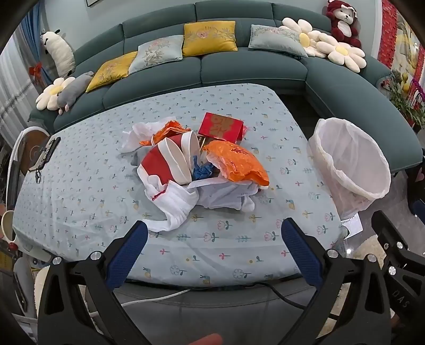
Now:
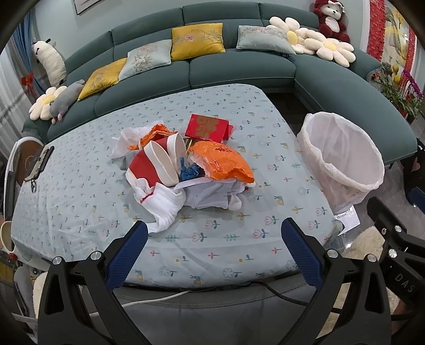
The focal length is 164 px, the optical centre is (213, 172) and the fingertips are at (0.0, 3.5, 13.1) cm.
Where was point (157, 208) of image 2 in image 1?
[169, 206]
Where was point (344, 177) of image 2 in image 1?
[353, 185]
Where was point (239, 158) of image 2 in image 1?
[255, 160]
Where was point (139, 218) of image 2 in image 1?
[148, 215]
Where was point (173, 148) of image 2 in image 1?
[188, 146]
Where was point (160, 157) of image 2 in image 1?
[175, 155]
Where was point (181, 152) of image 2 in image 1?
[195, 150]
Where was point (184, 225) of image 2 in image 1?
[195, 225]
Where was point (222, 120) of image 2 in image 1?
[237, 121]
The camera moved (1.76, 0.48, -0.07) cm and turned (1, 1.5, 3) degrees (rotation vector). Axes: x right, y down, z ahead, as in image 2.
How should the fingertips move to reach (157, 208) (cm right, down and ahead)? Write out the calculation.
In image 1: (169, 206)
Lens distortion: small
With the camera's turn undone = (169, 206) rotated by (-1, -1.5, -3) degrees = (166, 212)
Disparity in x = 166 − 157 = 9 px, too small to triangulate
Estimated depth ≈ 25.5 cm
Right of the camera ≈ -9.2 cm
Down from the camera ≈ 5.9 cm
From the fingertips = (right, down, depth) − fingertips = (-9.2, 5.9, 25.5) − (0.0, 3.5, 13.1) = (-9.2, 2.4, 12.4) cm
Between the fingers? no
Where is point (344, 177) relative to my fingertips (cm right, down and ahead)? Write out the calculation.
In image 1: (353, 185)
Lens distortion: too large to triangulate
Estimated depth ≈ 23.1 cm
Right of the camera ≈ 24.2 cm
Down from the camera ≈ 1.0 cm
From the fingertips = (right, down, depth) − fingertips = (24.2, 1.0, 23.1) − (0.0, 3.5, 13.1) = (24.2, -2.5, 10.0) cm
Between the fingers? no
